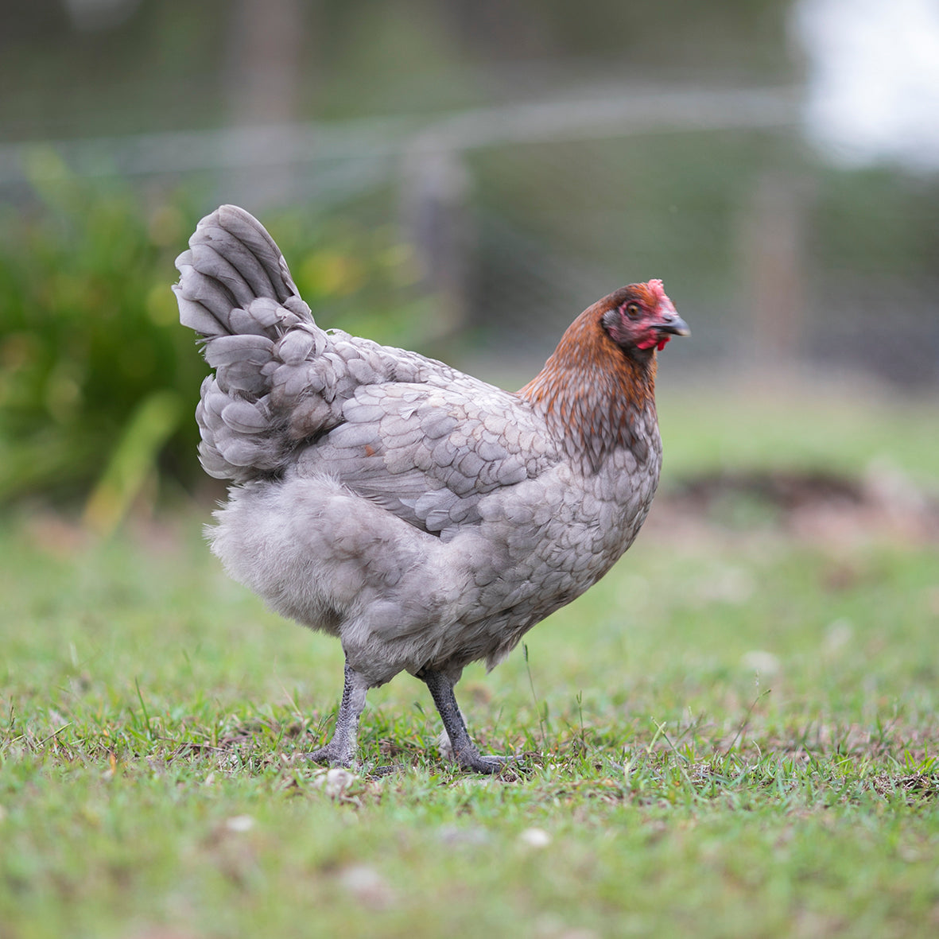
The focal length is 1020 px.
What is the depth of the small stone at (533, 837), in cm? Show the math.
Opposite edges: (520, 833), (551, 841)
Physical span ≈ 6.9 cm
Apparent span = √((551 − 520)² + (841 − 833)²) = 32 px
Depth = focal length × physical span ÷ apparent span = 1020 × 6.9 ÷ 32 = 219.9 cm
